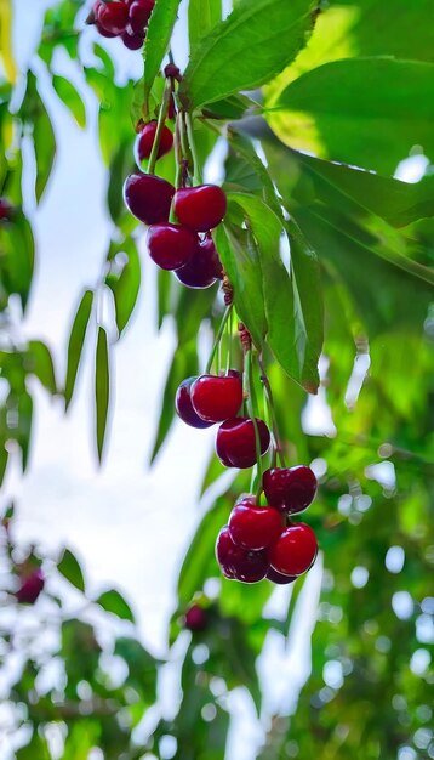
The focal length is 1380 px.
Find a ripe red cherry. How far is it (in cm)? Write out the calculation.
Pixel: (290, 487)
Edges: (262, 483), (315, 491)
Span in the image = sqrt((315 - 262)^2 + (491 - 483)^2) = 54 px
Physical span: about 2.3 cm
Depth = focal length * physical span / span in the image = 1380 * 2.3 / 54 = 58.8 cm
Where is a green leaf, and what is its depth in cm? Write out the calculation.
Pixel: (286, 293)
Edges: (257, 198), (313, 392)
Span in the image = sqrt((313 - 257)^2 + (392 - 198)^2) = 202 px
Physical span: about 8.2 cm
Depth = focal length * physical span / span in the image = 1380 * 8.2 / 202 = 56.0 cm
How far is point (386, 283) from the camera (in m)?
0.747
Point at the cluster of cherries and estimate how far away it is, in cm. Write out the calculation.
Pixel: (221, 392)
Edges: (148, 125), (279, 582)
Span in the image = sqrt((279 - 148)^2 + (582 - 125)^2) = 475 px
Physical span: about 20.1 cm
Depth = focal length * physical span / span in the image = 1380 * 20.1 / 475 = 58.4 cm
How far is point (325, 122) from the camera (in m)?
0.601
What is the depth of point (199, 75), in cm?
54.5
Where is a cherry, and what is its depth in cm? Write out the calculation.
Pixel: (239, 560)
Edges: (216, 542), (263, 577)
Span in the image = sqrt((263 - 216)^2 + (577 - 542)^2) = 59 px
Physical span: about 2.5 cm
Depth = focal length * physical span / span in the image = 1380 * 2.5 / 59 = 58.5 cm
